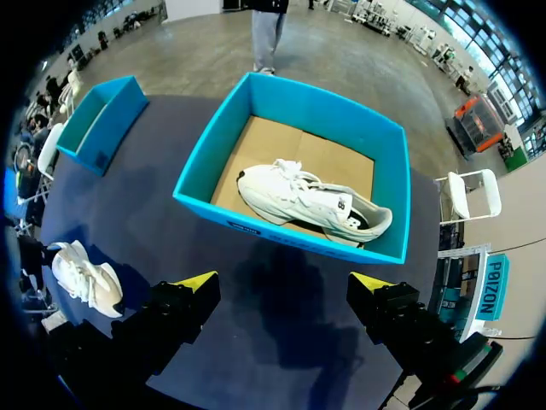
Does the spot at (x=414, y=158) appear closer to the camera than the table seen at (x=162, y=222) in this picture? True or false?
False
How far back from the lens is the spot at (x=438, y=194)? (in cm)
46 centimeters
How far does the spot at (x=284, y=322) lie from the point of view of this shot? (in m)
0.32 meters
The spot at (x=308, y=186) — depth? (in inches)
12 inches
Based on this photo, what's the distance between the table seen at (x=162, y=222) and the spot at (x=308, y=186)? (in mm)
323 millimeters
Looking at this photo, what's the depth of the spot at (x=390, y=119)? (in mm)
1605 millimeters
